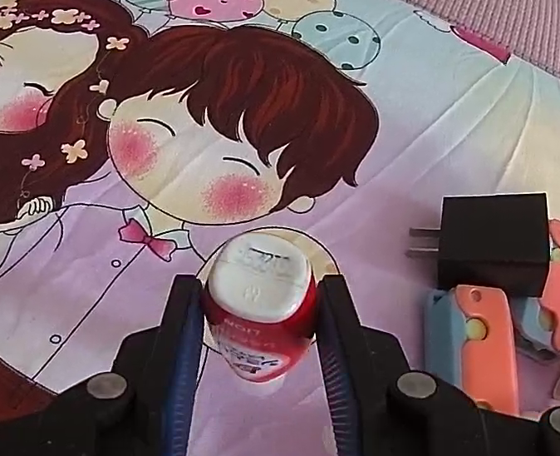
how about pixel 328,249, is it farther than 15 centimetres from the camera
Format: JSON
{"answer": true}
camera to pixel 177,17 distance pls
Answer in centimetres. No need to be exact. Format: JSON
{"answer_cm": 29}
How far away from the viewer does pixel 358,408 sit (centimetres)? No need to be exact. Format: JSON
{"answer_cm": 8}
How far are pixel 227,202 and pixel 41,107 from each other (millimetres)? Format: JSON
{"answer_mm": 111}
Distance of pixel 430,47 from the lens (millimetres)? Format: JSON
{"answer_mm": 325}
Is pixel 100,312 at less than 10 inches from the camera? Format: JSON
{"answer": true}
